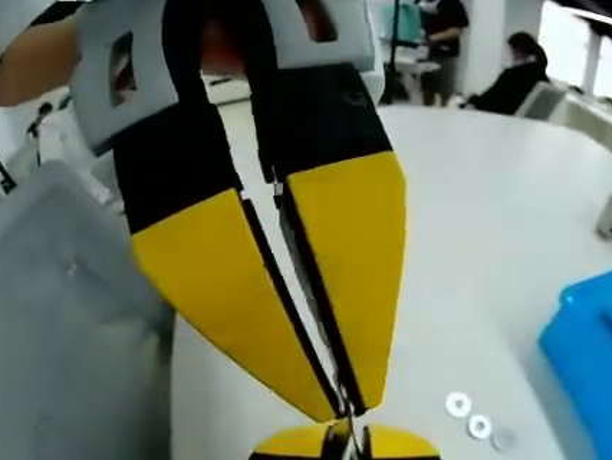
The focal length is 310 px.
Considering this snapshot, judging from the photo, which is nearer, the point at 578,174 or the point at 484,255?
the point at 484,255

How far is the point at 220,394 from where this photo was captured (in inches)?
6.67

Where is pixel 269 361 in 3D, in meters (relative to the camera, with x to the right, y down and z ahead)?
(-0.008, 0.027, 0.060)

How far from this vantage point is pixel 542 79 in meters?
1.03

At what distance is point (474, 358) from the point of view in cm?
17.1

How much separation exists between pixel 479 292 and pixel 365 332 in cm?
20.2

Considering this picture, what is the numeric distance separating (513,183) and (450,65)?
2055 mm

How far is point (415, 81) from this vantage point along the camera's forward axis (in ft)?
6.34

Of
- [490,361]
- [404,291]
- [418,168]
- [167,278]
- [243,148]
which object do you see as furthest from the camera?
[243,148]

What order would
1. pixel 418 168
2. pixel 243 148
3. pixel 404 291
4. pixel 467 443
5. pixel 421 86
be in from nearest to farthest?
1. pixel 467 443
2. pixel 404 291
3. pixel 418 168
4. pixel 243 148
5. pixel 421 86

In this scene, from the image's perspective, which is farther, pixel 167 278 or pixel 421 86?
pixel 421 86

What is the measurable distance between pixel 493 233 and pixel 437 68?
203.7 cm

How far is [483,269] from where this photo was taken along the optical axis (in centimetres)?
23.6

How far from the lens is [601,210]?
314 mm

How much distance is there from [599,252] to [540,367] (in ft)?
0.72

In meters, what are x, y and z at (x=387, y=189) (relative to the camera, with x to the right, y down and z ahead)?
(0.016, -0.008, 0.059)

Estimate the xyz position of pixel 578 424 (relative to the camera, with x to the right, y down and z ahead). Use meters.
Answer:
(0.182, 0.126, 0.110)

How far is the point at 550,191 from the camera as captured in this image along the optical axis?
350 mm

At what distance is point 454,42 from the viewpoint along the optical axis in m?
1.74

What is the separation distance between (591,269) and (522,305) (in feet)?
0.44

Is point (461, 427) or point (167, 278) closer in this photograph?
point (167, 278)

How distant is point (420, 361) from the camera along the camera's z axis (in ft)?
0.58
